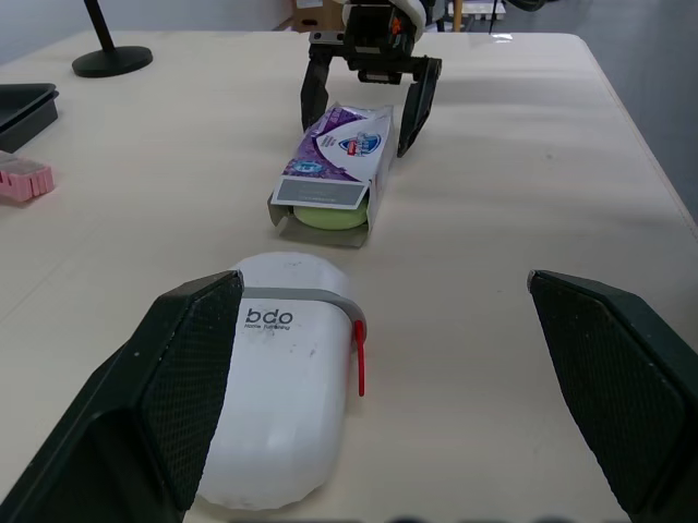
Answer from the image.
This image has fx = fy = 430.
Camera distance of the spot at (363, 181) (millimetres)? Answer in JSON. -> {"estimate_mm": 266}
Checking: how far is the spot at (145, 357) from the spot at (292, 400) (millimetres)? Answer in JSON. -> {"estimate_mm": 93}
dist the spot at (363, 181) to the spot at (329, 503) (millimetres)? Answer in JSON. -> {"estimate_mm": 177}
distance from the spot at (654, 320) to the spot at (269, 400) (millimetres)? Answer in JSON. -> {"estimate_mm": 117}
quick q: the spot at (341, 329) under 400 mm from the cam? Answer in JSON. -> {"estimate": true}
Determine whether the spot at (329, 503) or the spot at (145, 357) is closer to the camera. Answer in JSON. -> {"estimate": "spot at (145, 357)"}
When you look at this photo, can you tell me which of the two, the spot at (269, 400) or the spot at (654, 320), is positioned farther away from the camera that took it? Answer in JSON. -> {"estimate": "spot at (269, 400)"}
